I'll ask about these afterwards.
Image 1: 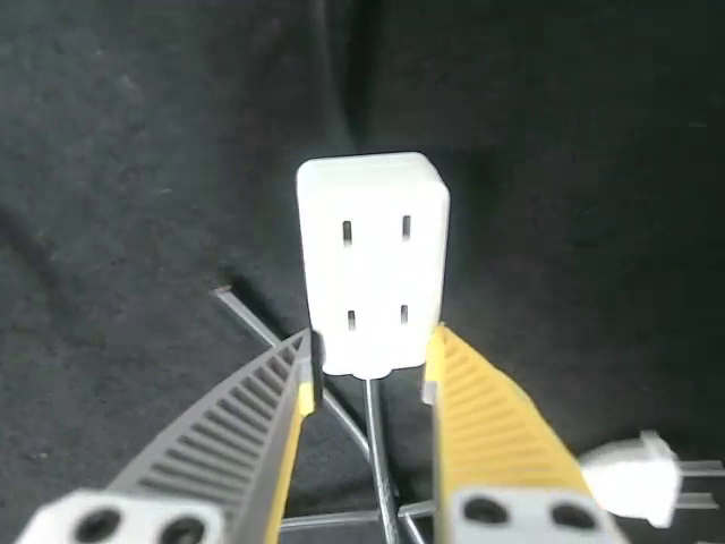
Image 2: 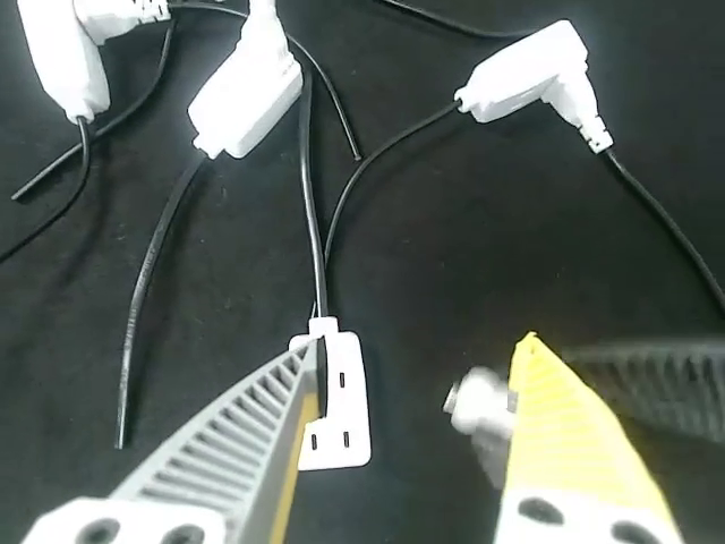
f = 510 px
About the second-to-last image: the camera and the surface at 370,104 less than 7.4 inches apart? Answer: yes
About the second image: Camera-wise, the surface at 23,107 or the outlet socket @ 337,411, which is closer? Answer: the outlet socket @ 337,411
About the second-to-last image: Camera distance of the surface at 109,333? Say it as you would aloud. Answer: five inches
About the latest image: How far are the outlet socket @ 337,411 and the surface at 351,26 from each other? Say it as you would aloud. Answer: seven inches
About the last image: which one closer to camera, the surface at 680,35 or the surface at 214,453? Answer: the surface at 214,453
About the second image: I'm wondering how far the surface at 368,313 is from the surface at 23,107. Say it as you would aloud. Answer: seven inches
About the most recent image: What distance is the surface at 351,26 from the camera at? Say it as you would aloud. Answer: ten inches
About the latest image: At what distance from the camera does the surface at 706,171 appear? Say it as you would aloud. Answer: ten inches
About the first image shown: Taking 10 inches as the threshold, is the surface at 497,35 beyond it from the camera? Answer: no
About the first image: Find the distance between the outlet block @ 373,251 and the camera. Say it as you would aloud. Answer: four inches
